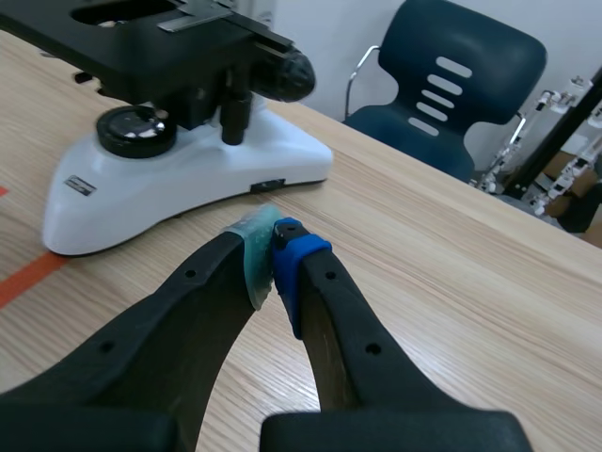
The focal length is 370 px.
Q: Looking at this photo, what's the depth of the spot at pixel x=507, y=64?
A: I'd estimate 98.9 cm.
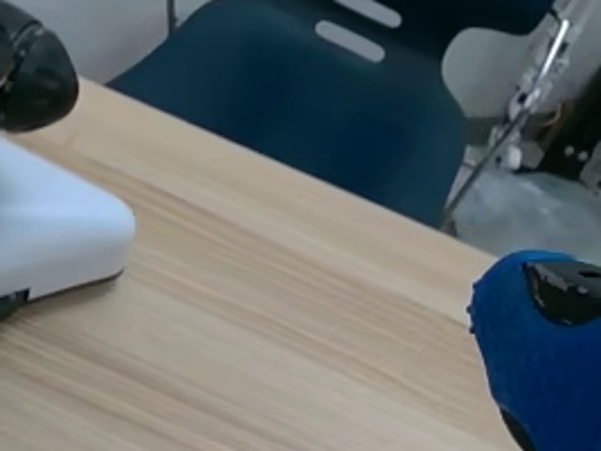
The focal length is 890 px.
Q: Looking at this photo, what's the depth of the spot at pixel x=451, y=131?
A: I'd estimate 125.0 cm.
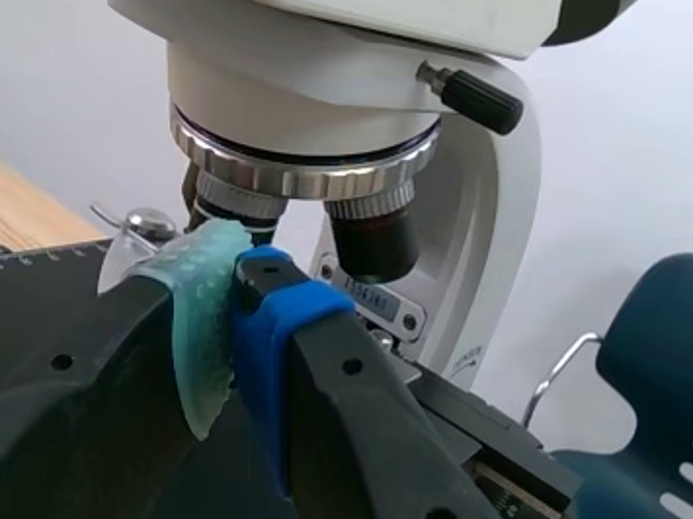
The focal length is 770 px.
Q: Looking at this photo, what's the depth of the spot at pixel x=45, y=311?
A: I'd estimate 20.2 cm.
